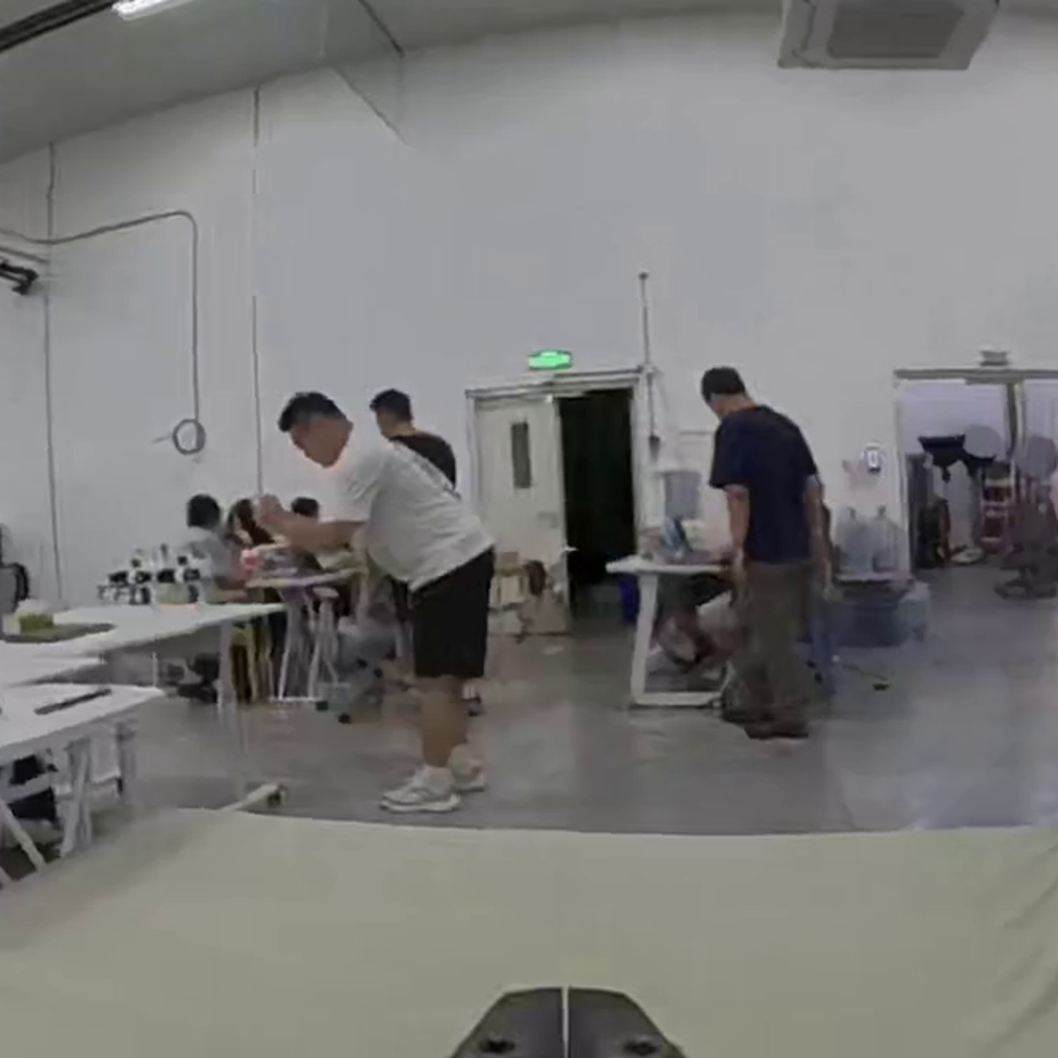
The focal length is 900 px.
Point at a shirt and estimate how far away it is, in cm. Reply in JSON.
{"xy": [756, 452], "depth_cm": 391.3}
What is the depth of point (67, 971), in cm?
99.4
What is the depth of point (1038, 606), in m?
7.00
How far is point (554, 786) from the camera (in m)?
3.48
